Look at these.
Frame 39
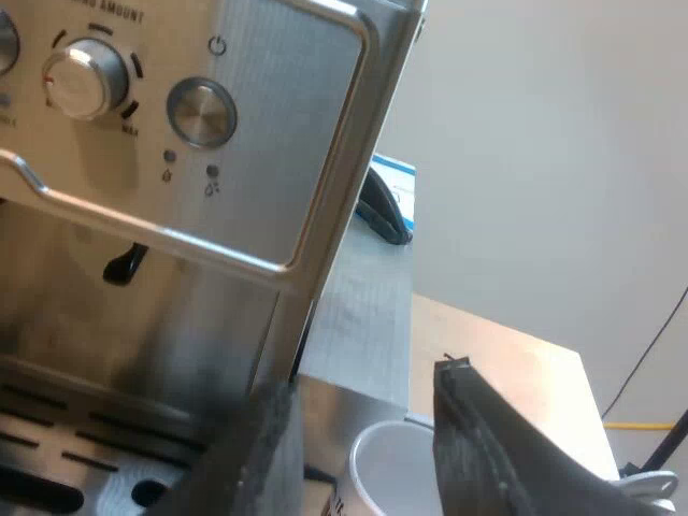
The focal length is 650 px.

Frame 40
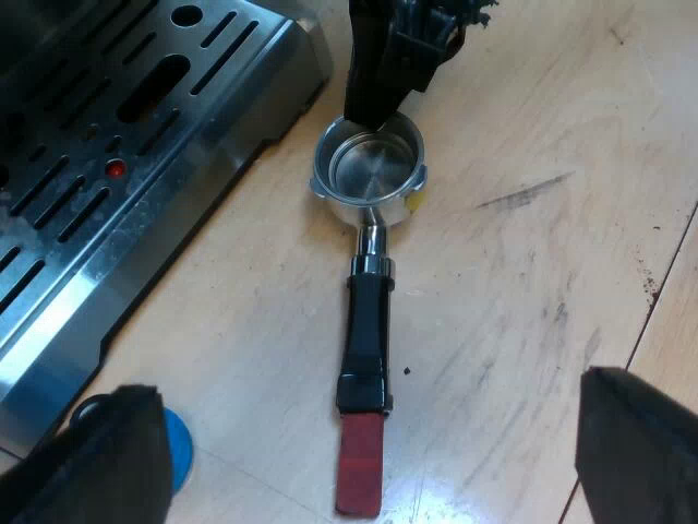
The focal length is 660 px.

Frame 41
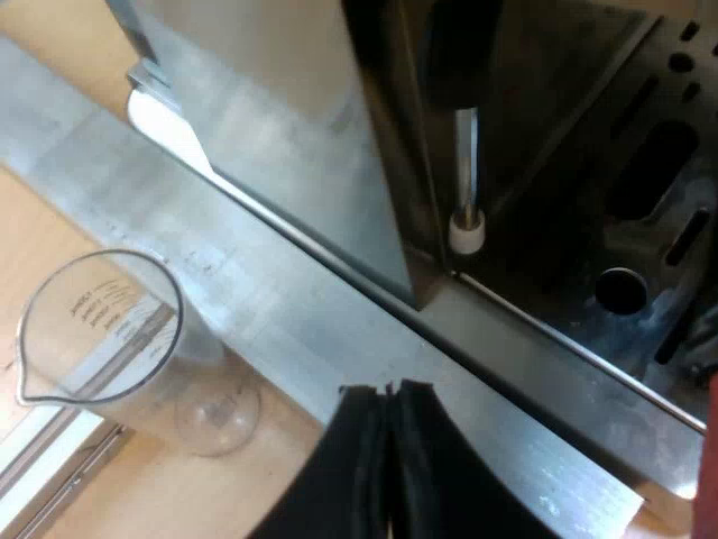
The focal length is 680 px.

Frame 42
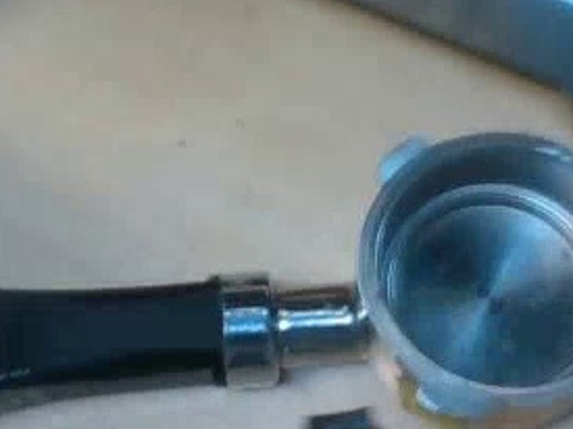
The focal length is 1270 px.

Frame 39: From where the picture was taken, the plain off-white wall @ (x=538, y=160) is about 97 centimeters away.
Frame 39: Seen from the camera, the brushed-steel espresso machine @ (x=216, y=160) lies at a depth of 20 centimeters.
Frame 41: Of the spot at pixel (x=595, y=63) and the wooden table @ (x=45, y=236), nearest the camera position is the spot at pixel (x=595, y=63).
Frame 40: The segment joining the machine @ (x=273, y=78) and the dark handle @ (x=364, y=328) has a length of 16 centimeters.
